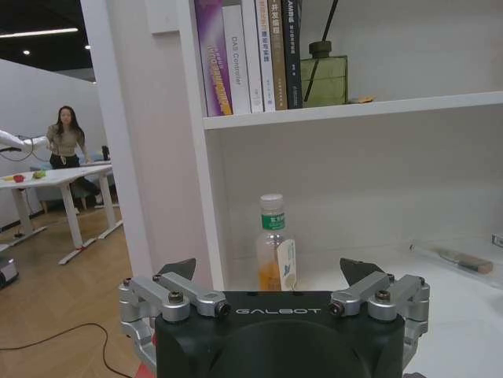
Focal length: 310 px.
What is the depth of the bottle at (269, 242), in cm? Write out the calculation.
Real size ≈ 6.4 cm
Edges: (256, 242), (292, 242)
Apparent size = 292 - 256 = 36 px
Distance = focal length * real size / apparent size = 310 * 6.4 / 36 = 55.1 cm
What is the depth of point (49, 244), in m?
3.23
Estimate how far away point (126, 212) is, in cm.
75.4
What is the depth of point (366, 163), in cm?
72.7
